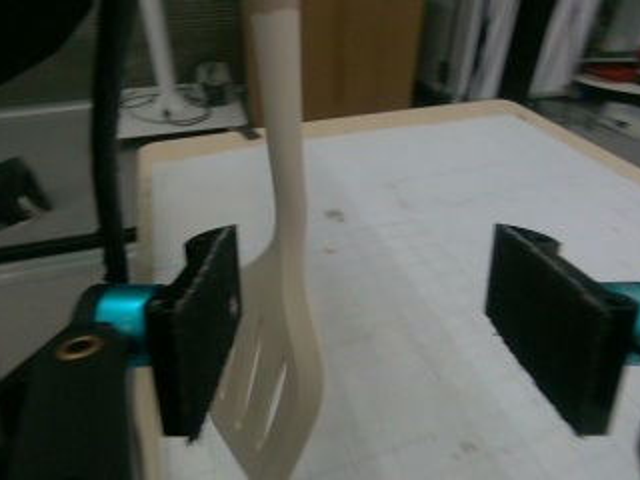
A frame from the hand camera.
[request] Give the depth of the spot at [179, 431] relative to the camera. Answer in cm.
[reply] 7.1
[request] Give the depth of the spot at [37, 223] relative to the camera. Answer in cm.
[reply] 150.1
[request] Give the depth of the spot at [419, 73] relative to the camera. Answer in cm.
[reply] 227.6
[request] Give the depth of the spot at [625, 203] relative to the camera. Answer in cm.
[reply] 44.0
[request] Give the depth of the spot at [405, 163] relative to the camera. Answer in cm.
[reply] 50.8
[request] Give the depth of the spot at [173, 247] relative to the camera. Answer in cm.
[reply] 37.9
